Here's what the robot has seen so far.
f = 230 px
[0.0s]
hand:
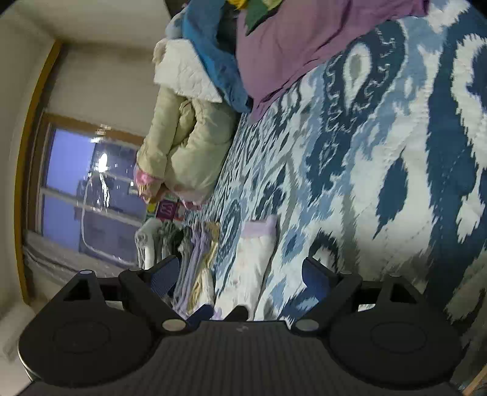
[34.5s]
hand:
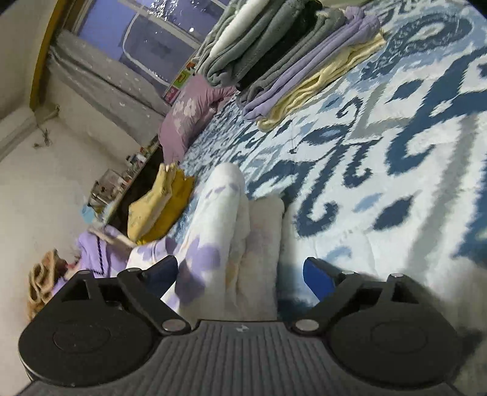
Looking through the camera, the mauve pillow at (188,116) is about 1.149 meters away.
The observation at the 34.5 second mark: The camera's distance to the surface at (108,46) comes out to 1.296 meters.
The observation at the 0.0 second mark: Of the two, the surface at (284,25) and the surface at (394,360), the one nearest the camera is the surface at (394,360).
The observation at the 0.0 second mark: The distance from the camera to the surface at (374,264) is 0.113 meters.
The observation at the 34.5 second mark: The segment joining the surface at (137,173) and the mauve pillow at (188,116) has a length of 0.687 meters.
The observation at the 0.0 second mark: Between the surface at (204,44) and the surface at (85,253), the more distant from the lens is the surface at (85,253).
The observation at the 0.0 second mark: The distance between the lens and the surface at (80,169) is 1.741 meters.
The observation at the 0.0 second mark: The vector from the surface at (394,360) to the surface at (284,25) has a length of 0.412 meters.
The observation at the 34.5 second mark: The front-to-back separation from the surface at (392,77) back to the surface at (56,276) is 0.803 meters.
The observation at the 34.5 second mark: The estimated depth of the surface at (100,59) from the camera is 1.334 meters.
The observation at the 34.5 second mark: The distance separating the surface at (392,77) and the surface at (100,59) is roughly 2.091 meters.
